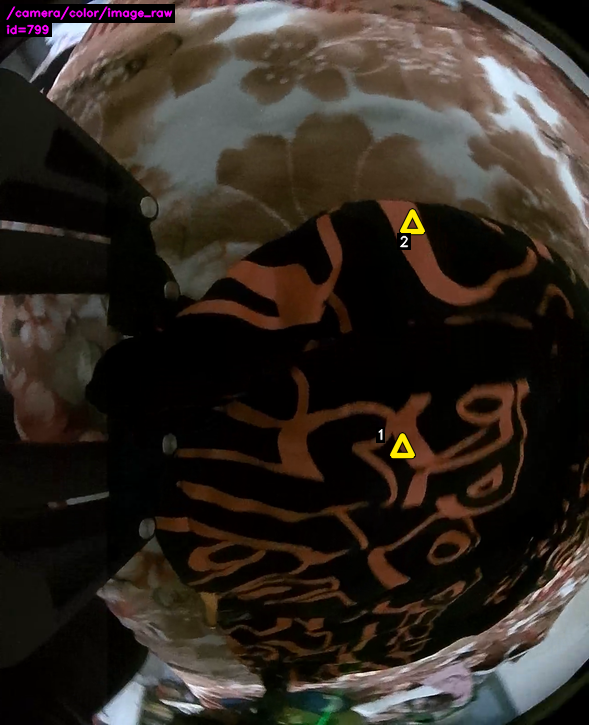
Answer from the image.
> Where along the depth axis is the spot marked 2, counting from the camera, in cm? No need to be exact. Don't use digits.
nine centimetres
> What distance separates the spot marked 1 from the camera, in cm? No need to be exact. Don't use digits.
thirteen centimetres
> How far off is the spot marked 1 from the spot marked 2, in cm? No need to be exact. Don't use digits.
eleven centimetres
